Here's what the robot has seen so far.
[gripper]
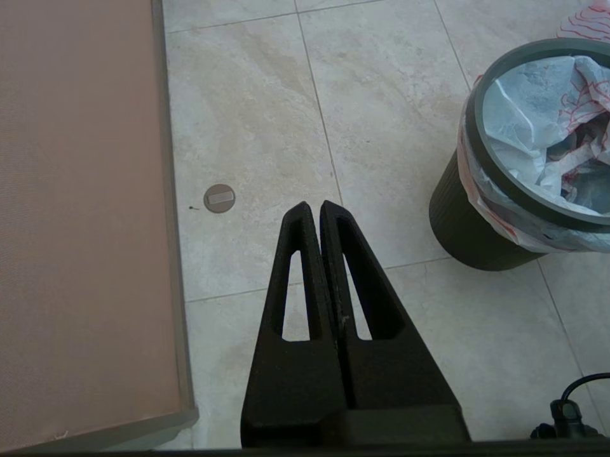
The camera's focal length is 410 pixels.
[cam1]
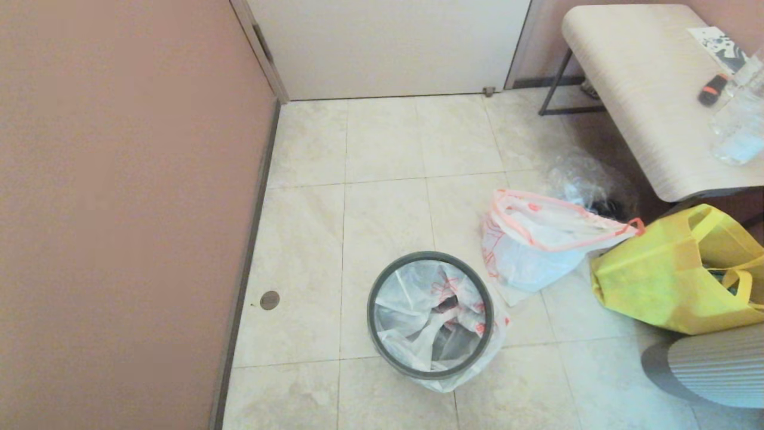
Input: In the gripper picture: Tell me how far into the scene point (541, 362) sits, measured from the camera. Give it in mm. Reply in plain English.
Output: Seen from the camera, point (541, 362) lies at a depth of 656 millimetres.
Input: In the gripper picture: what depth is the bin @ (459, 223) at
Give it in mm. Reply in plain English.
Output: The distance between the lens and the bin @ (459, 223) is 636 millimetres.
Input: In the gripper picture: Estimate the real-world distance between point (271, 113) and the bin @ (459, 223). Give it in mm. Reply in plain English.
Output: The distance from point (271, 113) to the bin @ (459, 223) is 439 millimetres.
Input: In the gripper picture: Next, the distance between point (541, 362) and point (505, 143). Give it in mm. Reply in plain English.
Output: Measured point to point, point (541, 362) and point (505, 143) are 356 millimetres apart.
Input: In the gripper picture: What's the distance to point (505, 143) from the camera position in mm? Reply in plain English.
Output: Relative to the camera, point (505, 143) sits at a depth of 529 millimetres.
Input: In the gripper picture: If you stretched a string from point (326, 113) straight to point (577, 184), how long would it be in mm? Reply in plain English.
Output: Measured point to point, point (326, 113) and point (577, 184) are 462 millimetres apart.
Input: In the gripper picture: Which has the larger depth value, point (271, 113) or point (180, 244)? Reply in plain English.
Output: In terms of distance to the camera, between point (271, 113) and point (180, 244) the larger belongs to point (271, 113).
